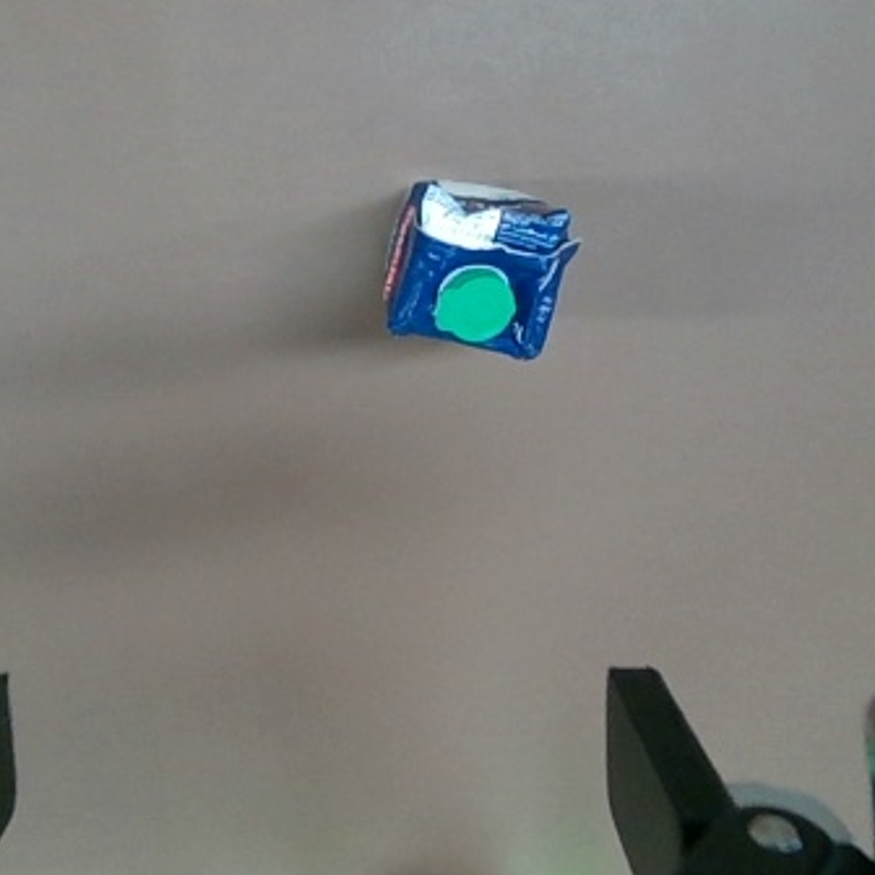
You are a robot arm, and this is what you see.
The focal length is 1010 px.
Q1. what's the forward distance to the green cap from the fingertips along the approach axis
No need to be exact. Tell me briefly.
A1. 11 inches forward.

Q2. Is the green cap left or right of the gripper, and by how much? No need to be exact. Tell me briefly.
A2. Close to 2 inches to the right.

Q3. How should the TCP move vertically in its camera image, up or down, to point straight at the green cap? Answer in a sentence.
A3. The gripper should go up.

